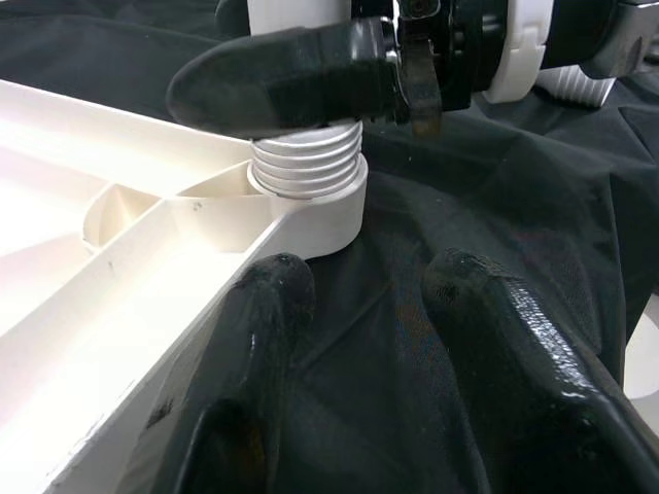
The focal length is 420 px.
Has pixel (x=508, y=273) got more than 5.3 cm of space between it and the camera? Answer yes or no.
=> Yes
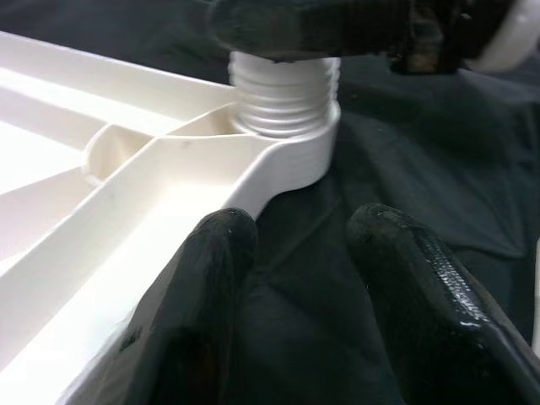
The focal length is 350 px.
Has pixel (x=510, y=193) got more than 41 cm of space between it and the camera? Answer yes or no.
=> No
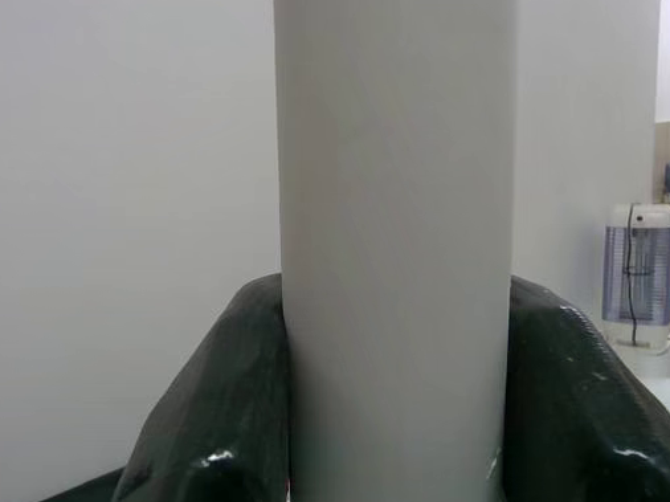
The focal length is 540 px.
Has pixel (x=490, y=466) got more than 10 cm of space between it and the camera? Answer yes or no.
=> No
